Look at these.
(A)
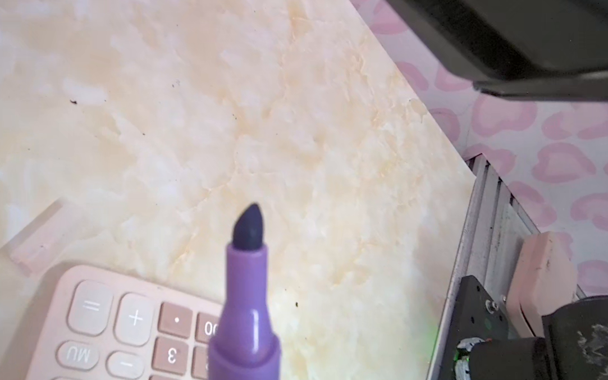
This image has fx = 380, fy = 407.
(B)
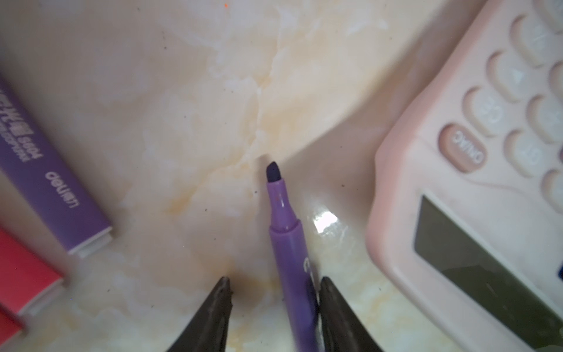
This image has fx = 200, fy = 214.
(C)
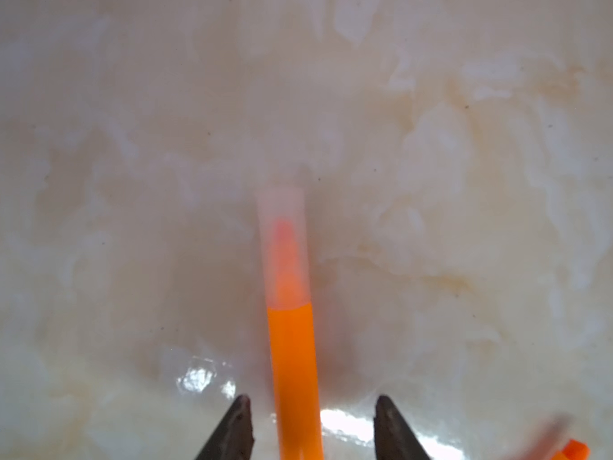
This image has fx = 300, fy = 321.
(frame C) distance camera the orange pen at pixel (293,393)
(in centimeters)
I'd estimate 9.6 centimeters.

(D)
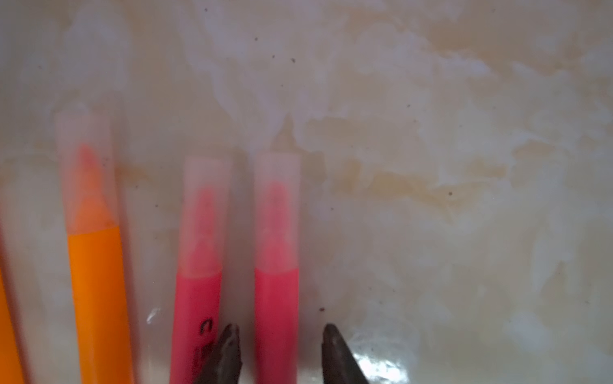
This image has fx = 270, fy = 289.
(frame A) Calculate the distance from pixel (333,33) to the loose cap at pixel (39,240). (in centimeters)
Roughly 36.0 centimeters.

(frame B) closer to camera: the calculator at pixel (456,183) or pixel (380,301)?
It's the calculator at pixel (456,183).

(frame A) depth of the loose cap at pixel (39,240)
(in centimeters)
Estimated at 16.8 centimeters.

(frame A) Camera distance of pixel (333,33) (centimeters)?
The camera is 43.3 centimeters from pixel (333,33).

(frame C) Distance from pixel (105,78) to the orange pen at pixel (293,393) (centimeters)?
Roughly 11.6 centimeters.

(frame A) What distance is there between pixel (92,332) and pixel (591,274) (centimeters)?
Approximately 69.8 centimeters.

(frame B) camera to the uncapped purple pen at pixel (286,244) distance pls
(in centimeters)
The camera is 8.0 centimeters from the uncapped purple pen at pixel (286,244).

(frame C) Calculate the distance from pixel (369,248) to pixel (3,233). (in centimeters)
Roughly 12.8 centimeters in a straight line.

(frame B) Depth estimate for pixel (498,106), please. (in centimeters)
6.9 centimeters, roughly.

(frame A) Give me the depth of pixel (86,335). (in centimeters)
Estimated at 15.4 centimeters.

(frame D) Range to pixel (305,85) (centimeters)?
Looks like 9.6 centimeters.

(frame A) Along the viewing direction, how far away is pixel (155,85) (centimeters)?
24.8 centimeters, roughly.

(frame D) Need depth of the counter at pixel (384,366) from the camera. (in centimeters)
Depth: 10.8 centimeters.

